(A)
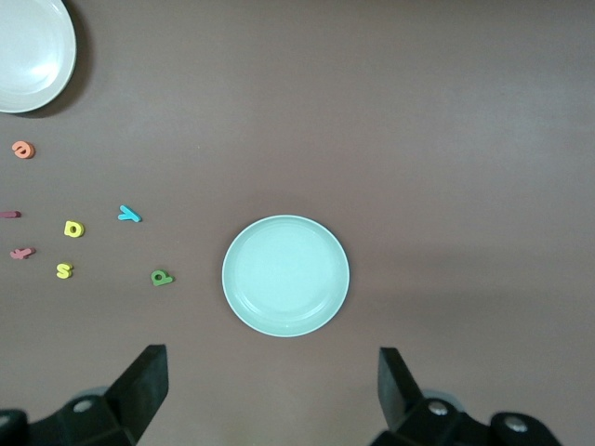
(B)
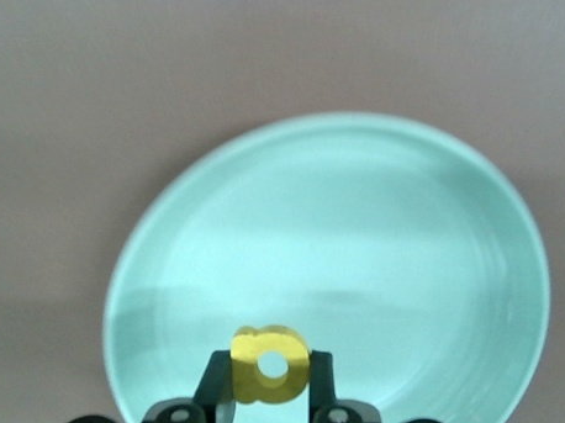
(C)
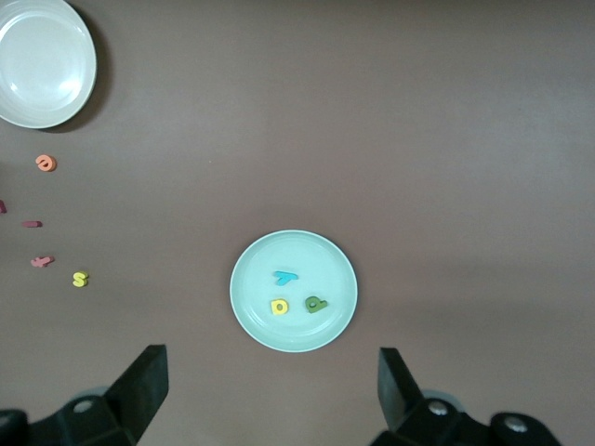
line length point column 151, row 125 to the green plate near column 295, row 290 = 345 mm
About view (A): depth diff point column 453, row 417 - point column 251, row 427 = -531 mm
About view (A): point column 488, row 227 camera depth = 578 mm
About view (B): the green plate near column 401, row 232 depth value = 221 mm
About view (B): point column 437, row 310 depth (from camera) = 234 mm
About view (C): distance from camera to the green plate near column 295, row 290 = 580 mm
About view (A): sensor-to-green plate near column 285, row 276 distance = 583 mm
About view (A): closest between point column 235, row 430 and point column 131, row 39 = point column 131, row 39
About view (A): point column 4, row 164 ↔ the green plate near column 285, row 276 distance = 472 mm
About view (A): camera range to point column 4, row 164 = 553 mm
